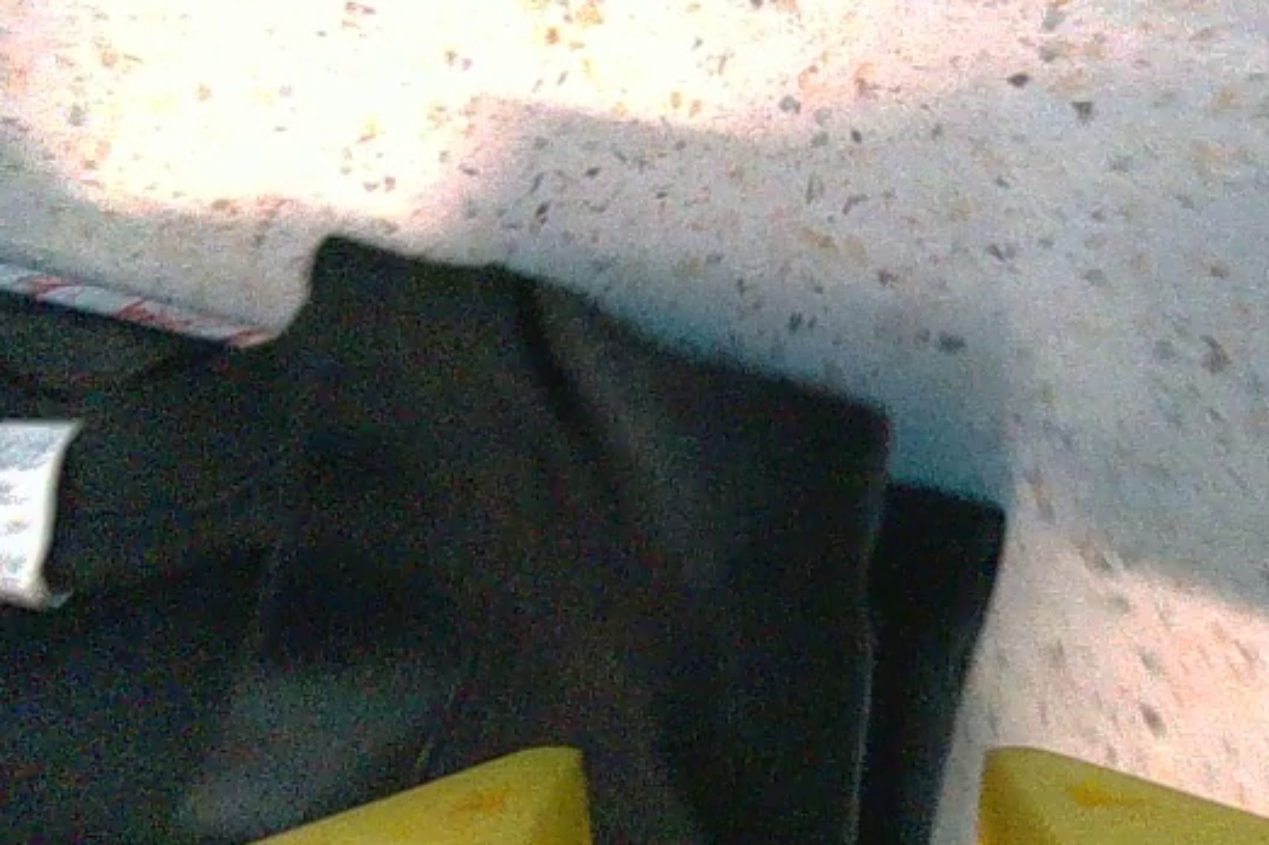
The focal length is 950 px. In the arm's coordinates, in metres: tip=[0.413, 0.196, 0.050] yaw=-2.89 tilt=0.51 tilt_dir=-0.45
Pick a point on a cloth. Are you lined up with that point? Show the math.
Cloth: at (389, 547)
Spot straight below the gripper: (813, 757)
Offset right in the picture ≈ -0.058 m
Offset up in the picture ≈ 0.018 m
Picture right, in the arm's axes = (cos(yaw), sin(yaw)) = (cos(-2.89), sin(-2.89)) = (-0.969, -0.249)
Picture up, in the arm's axes = (-sin(yaw), cos(yaw)) = (0.249, -0.969)
Move = offset right * picture right + offset up * picture up = -0.058 * (-0.969, -0.249) + 0.018 * (0.249, -0.969) = (0.061, -0.003) m
Goal = tip + move = (0.413, 0.196) + (0.061, -0.003) = (0.474, 0.193) m
Length of the move = sqrt(0.061^2 + (-0.003)^2) = 0.061 m
Lined up (within 0.02 m)? 0.061 >= 0.02, so no
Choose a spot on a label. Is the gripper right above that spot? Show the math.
Label: at (27, 450)
Spot straight below the gripper: (813, 757)
Offset right in the picture ≈ -0.128 m
Offset up in the picture ≈ 0.028 m
Picture right, in the arm's axes = (cos(yaw), sin(yaw)) = (cos(-2.89), sin(-2.89)) = (-0.969, -0.249)
Picture up, in the arm's axes = (-sin(yaw), cos(yaw)) = (0.249, -0.969)
Move = offset right * picture right + offset up * picture up = -0.128 * (-0.969, -0.249) + 0.028 * (0.249, -0.969) = (0.131, 0.005) m
Goal = tip + move = (0.413, 0.196) + (0.131, 0.005) = (0.544, 0.201) m
Length of the move = sqrt(0.131^2 + 0.005^2) = 0.131 m
Lined up (within 0.02 m)? 0.131 >= 0.02, so no
